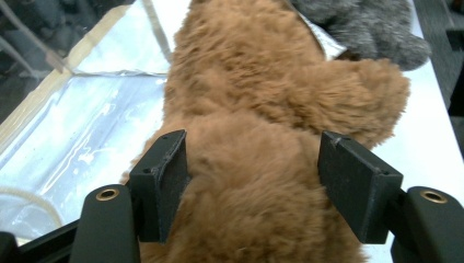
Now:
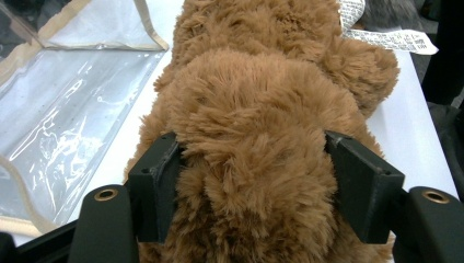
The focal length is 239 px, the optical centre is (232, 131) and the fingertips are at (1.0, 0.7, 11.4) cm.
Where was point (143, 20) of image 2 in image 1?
[163, 50]
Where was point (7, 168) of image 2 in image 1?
[39, 203]
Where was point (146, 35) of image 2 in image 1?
[165, 63]
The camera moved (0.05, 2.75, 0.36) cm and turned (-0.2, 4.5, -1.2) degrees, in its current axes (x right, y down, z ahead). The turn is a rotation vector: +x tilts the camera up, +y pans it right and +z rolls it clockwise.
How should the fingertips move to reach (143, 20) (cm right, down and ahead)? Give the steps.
Match in image 1: (163, 50)
Lens distortion: small
Without the rotation = (163, 50) rotated by (0.2, -4.5, 1.2) degrees = (144, 45)
Shift in y = 45 - 20 = 25 px
Pixels from centre = 45 - 131 = -86 px
Depth = (focal length * move down - pixels from centre * move ahead) / shift = (239 * 2.75 - (-86) * 0.36) / 25 = (657.25 - (-30.96)) / 25 = 688.21 / 25 = 27.5 cm
Right of the camera = (x - centre x) * depth / focal length = (143 - 232) * 27.5 / 239 = -10.2 cm
Down from the camera = (y - centre y) * depth / focal length = (20 - 131) * 27.5 / 239 = -12.8 cm
From the fingertips = (right, down, depth) - fingertips = (-10.2, -12.8, 27.5) - (1.0, 0.7, 11.4) = (-11.2, -13.5, 16.1) cm
Would closing now pinch that exact spot? no
